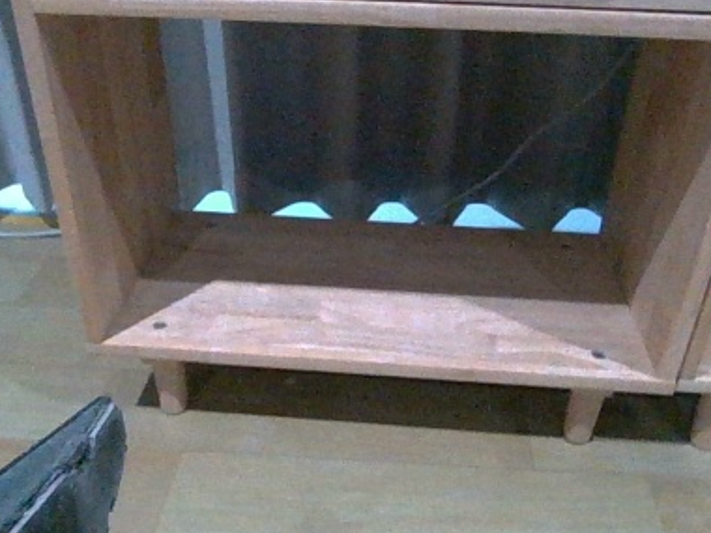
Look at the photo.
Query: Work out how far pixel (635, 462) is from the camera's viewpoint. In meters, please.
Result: Estimated at 0.803 meters.
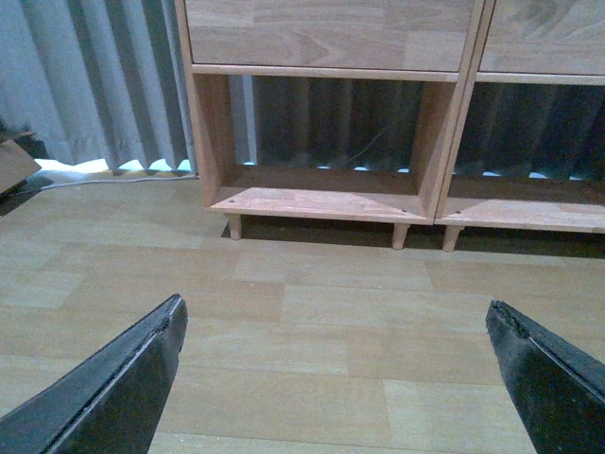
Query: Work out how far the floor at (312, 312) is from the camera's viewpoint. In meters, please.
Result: Estimated at 0.835 meters.
